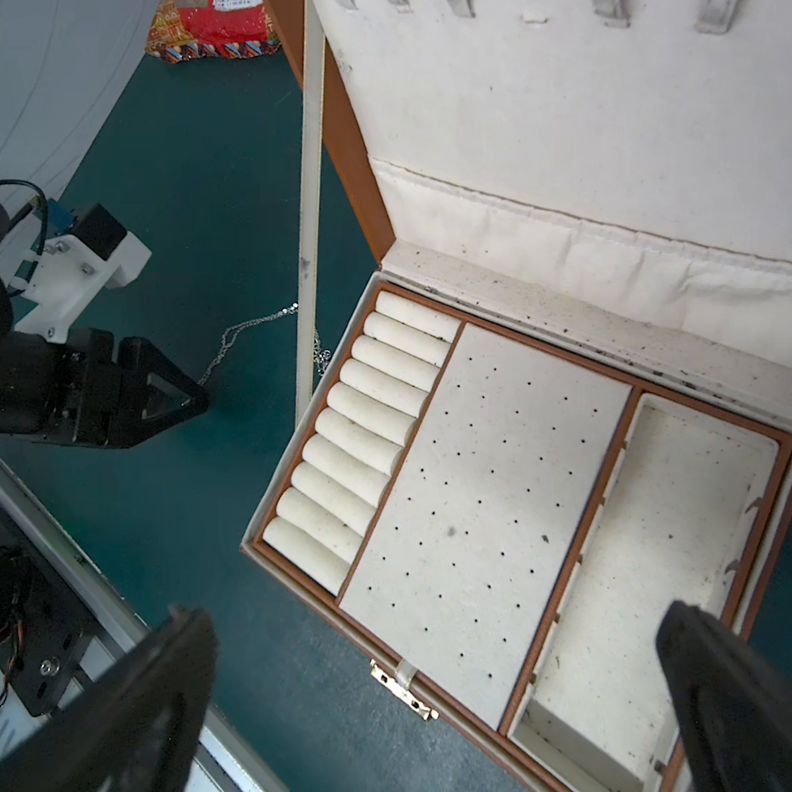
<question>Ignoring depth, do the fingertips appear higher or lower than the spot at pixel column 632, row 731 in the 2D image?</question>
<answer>higher</answer>
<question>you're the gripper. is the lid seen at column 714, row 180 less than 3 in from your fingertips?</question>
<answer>no</answer>
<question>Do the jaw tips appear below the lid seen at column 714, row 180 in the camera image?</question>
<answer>yes</answer>
